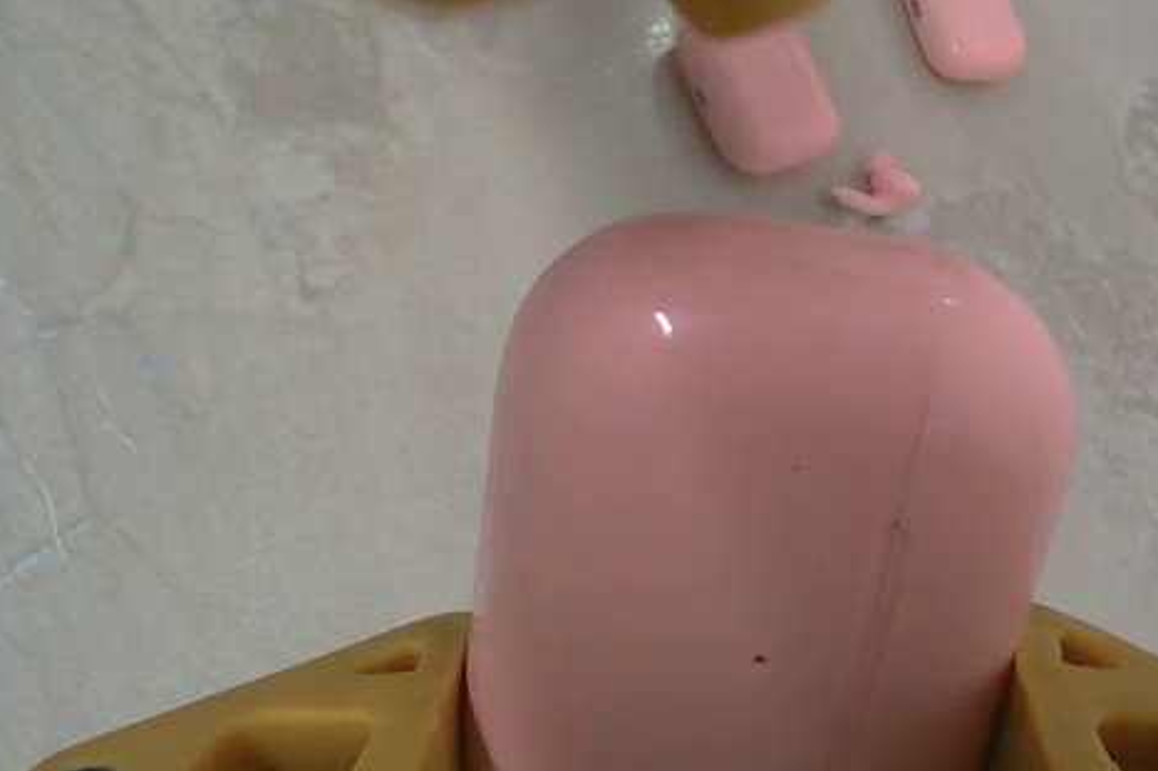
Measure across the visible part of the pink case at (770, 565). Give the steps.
Physical size ≈ 4.1 cm
Opposite edges: (483, 534), (1031, 594)
Size in pixels = √((1031 − 483)² + (594 − 534)²) = 551 px
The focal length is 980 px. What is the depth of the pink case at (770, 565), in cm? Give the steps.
Depth = focal length × physical size ÷ size in pixels = 980 × 4.1 ÷ 551 = 7.3 cm
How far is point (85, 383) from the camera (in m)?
0.220
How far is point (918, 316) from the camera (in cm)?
6.8
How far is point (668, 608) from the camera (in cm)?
6.9
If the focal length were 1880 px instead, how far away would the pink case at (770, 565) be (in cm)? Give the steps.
Depth = focal length × physical size ÷ size in pixels = 1880 × 4.1 ÷ 551 = 14.0 cm
